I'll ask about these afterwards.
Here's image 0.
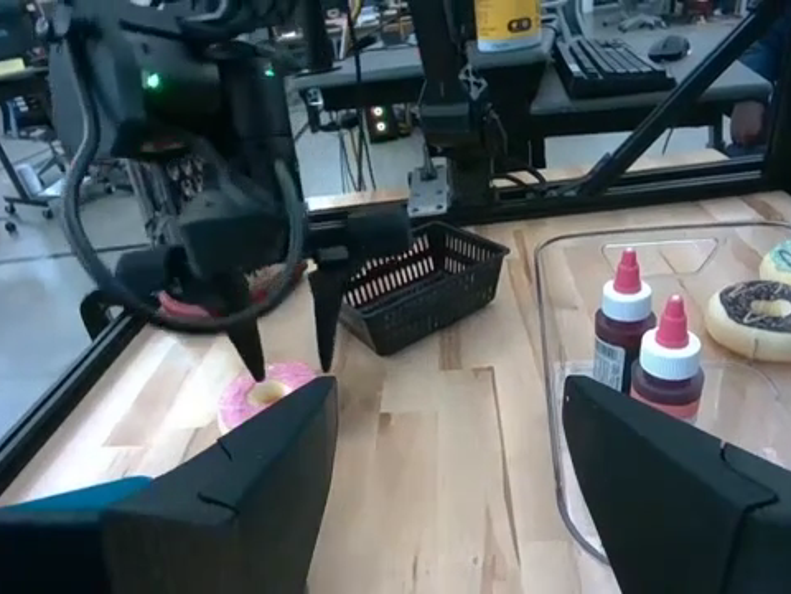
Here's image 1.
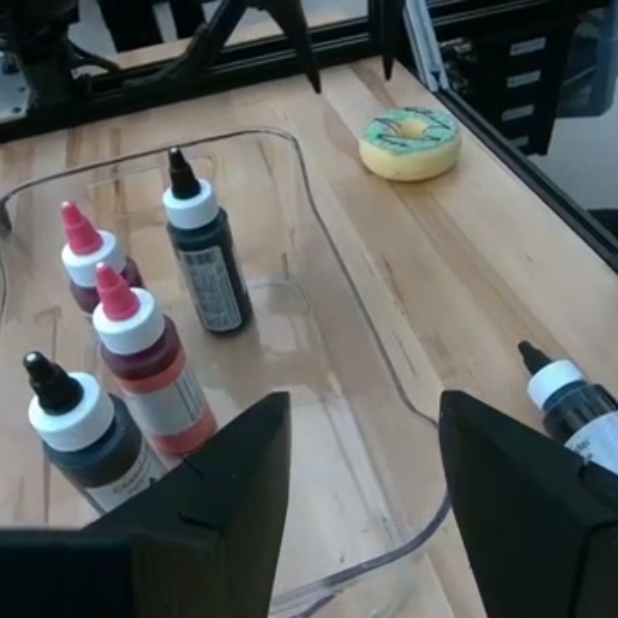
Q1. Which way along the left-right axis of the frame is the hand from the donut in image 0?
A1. left

